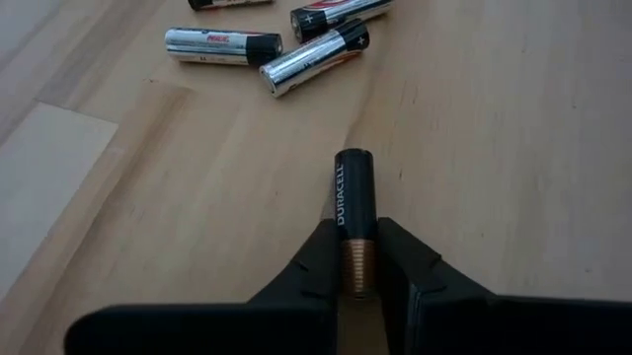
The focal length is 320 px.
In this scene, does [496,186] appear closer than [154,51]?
Yes

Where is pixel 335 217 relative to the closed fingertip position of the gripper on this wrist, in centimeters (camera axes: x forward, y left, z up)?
(-0.1, 0.4, 0.7)

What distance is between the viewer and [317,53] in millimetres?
136

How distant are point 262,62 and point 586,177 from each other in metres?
0.14

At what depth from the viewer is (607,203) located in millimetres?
117

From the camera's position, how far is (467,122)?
132mm

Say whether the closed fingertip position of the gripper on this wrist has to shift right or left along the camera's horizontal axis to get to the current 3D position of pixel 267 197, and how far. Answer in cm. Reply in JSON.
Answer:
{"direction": "left", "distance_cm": 2.9}

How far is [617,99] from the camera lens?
0.14 metres

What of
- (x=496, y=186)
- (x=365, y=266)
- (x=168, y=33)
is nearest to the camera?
(x=365, y=266)

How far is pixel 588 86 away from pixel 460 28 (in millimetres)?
61

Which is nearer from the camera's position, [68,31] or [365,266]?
[365,266]

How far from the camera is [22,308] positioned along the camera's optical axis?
4.17 inches

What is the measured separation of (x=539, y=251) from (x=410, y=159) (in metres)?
0.06

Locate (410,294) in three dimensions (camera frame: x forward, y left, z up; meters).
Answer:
(0.063, -0.018, -0.023)

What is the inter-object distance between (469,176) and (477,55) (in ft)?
0.21

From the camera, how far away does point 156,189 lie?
0.401 feet

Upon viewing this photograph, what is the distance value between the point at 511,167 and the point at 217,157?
11.6cm

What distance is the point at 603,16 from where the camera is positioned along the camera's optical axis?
0.512 ft

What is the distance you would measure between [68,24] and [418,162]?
0.601 feet

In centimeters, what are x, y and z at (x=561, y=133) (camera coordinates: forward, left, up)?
(13.0, -10.0, 1.9)

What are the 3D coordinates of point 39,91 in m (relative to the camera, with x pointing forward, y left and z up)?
(0.143, 0.126, 0.040)

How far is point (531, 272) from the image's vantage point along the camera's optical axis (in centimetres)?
10.8

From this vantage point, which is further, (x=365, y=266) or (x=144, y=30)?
(x=144, y=30)

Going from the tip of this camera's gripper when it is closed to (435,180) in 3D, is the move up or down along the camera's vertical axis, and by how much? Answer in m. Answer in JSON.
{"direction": "up", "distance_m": 0.019}

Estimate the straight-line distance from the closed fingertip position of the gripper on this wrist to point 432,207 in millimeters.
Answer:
34

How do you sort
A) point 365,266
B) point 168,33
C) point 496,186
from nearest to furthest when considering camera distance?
1. point 365,266
2. point 496,186
3. point 168,33

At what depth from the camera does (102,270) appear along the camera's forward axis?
0.362 feet
